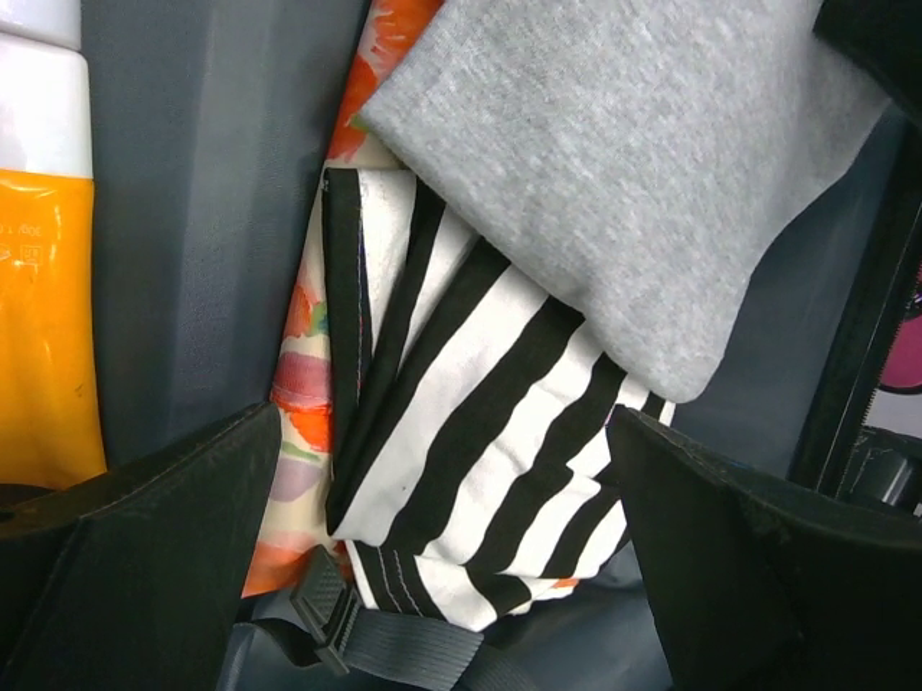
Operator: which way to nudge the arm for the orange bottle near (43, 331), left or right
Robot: left
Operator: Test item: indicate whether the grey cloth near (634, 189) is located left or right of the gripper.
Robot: right
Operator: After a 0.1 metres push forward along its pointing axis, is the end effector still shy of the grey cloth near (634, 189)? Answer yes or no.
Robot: no
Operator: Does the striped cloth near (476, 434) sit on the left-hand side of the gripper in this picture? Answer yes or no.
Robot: no
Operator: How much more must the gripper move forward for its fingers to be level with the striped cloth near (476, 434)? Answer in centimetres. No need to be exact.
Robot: approx. 2 centimetres
